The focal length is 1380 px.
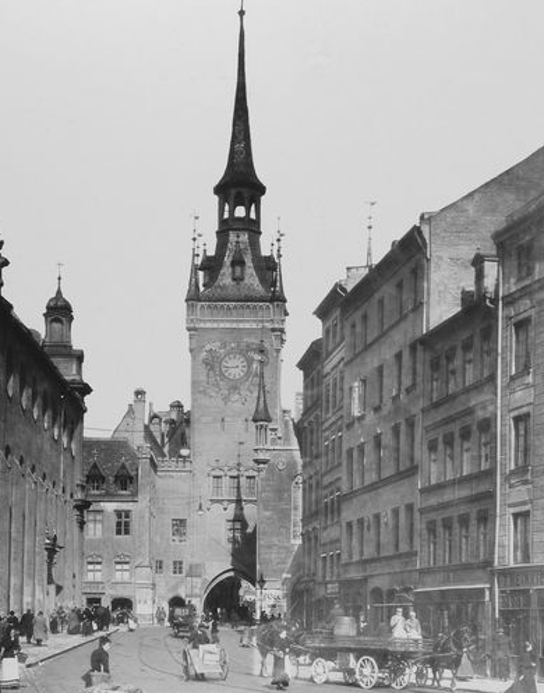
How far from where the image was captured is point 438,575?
2683 centimetres

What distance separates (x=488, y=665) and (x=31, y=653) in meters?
12.0

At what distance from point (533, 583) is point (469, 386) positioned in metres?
4.08

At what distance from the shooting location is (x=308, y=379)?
30.1 m

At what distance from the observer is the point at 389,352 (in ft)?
93.9

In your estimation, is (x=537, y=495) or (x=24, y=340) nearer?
(x=537, y=495)

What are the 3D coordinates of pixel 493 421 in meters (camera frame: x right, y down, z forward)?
(4.41, 1.50, 27.50)

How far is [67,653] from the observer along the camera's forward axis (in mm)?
29180

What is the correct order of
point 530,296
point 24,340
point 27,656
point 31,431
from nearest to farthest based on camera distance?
point 530,296, point 27,656, point 24,340, point 31,431

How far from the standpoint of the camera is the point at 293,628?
33383mm

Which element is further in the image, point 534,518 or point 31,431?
point 31,431

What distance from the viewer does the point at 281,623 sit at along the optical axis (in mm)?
32319

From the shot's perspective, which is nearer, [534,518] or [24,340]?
[534,518]

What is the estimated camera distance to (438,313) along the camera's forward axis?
27695 millimetres

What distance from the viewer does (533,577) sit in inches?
1045

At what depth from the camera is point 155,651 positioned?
25.7 meters

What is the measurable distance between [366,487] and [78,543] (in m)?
42.8

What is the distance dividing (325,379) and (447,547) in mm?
6421

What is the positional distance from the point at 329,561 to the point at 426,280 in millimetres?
9840

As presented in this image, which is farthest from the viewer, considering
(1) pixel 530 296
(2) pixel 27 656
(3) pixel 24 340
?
(3) pixel 24 340

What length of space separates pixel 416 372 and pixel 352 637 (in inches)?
220

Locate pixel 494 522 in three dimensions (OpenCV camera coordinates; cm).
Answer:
(458, 362, 2834)

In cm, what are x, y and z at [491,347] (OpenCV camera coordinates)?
(439, 3, 2755)
